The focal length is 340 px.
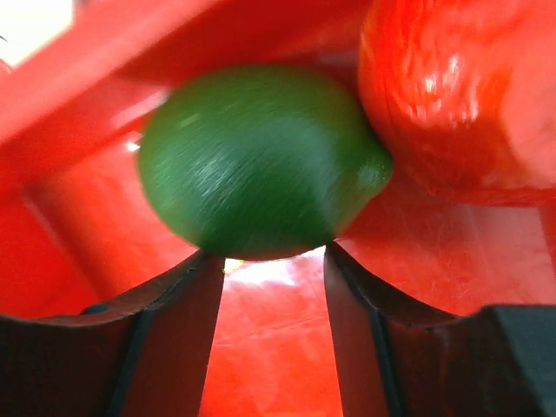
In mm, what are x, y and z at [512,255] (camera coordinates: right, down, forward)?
(95, 20, 141)

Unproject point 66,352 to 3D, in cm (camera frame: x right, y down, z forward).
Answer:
(-3.1, 2.1, 4.8)

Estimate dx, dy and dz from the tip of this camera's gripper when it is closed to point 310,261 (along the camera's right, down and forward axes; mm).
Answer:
(17, 7, 11)

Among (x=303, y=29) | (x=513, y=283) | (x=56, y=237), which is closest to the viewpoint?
(x=303, y=29)

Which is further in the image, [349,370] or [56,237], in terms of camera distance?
[56,237]

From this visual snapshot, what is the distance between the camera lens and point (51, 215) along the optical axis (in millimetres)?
179

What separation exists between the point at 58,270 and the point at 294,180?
0.16 m

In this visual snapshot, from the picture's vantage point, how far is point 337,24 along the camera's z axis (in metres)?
0.12

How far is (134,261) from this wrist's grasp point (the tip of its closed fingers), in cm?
8.1

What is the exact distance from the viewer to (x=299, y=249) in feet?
0.38

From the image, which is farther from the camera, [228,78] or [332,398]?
[332,398]

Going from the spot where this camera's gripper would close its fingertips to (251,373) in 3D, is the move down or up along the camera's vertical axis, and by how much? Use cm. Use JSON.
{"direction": "down", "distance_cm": 7.7}

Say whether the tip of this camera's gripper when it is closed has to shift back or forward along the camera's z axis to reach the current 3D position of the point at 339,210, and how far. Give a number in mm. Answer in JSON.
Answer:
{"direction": "back", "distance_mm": 38}

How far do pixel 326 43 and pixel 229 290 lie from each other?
0.404ft

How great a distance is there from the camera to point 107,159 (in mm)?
161

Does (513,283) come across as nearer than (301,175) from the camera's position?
No

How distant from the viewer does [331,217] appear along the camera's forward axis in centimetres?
11.1

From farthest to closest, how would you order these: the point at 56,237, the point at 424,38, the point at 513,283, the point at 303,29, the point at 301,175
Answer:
the point at 56,237
the point at 513,283
the point at 303,29
the point at 301,175
the point at 424,38

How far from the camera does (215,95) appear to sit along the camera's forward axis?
0.10 meters

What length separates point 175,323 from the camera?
8.4cm

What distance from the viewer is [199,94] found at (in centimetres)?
10.5

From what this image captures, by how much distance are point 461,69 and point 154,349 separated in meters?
0.09

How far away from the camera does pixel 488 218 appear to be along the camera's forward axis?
13.7cm

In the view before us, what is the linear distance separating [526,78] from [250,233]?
0.08m

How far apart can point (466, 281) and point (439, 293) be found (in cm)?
1.3

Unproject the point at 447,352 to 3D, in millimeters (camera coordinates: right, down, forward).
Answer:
(20, 18, 42)

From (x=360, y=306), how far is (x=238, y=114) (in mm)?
63
